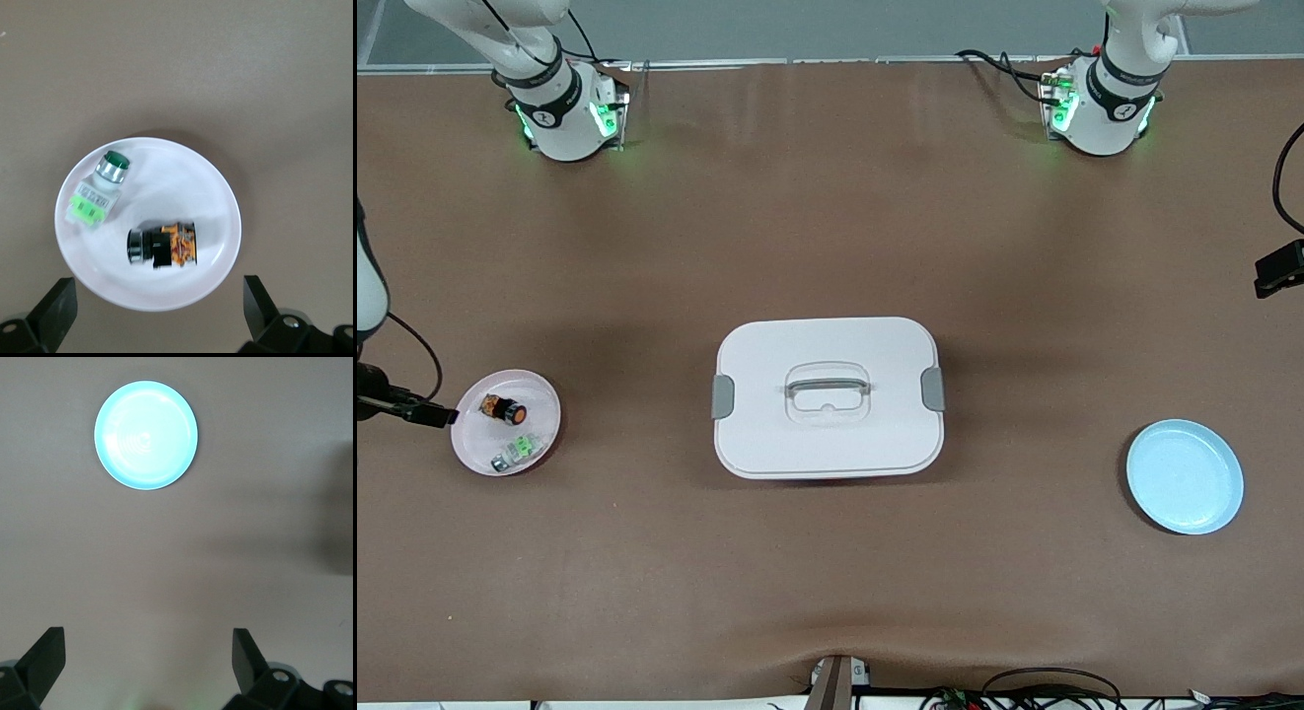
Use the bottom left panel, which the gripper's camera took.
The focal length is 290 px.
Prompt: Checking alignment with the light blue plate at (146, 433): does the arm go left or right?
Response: Left

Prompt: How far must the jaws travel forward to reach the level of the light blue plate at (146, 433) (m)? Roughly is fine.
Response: 0.38 m

